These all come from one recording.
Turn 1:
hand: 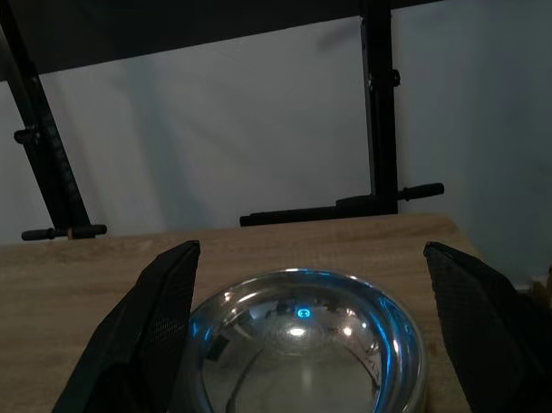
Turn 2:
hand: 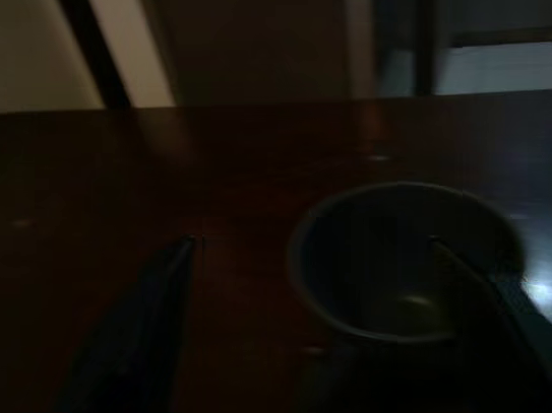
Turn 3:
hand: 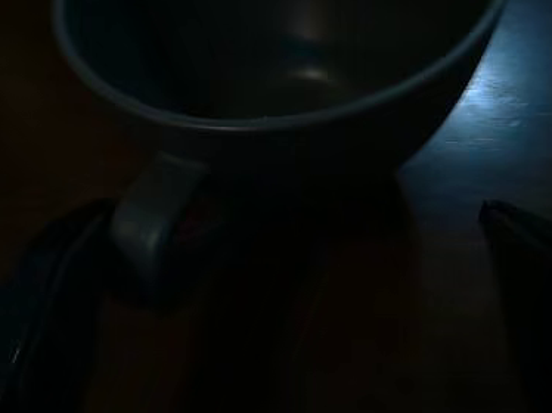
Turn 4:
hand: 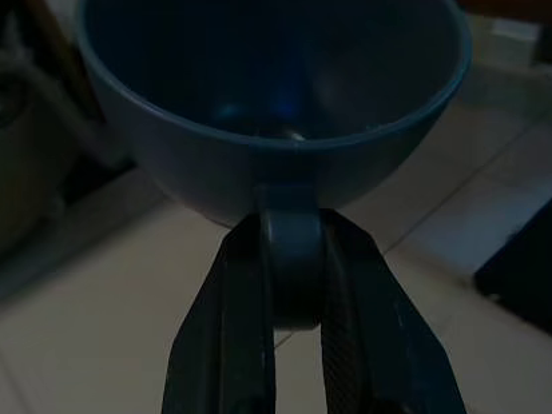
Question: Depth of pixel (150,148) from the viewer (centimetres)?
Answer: approximately 10.8cm

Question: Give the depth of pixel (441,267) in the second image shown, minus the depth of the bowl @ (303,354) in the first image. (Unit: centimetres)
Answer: -17.3cm

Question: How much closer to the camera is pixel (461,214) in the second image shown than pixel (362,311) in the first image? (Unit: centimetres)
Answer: 9.1cm

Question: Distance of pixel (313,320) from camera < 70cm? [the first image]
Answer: yes

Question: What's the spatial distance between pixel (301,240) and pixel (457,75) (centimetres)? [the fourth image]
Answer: approximately 5.2cm

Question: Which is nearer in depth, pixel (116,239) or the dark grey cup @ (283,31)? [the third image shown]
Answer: pixel (116,239)

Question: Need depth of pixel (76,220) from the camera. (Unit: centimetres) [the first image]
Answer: approximately 92.0cm

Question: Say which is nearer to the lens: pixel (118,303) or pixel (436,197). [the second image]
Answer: pixel (118,303)

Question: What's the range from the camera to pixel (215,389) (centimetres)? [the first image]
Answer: approximately 25.7cm

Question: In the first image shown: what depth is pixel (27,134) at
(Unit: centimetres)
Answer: approximately 80.3cm

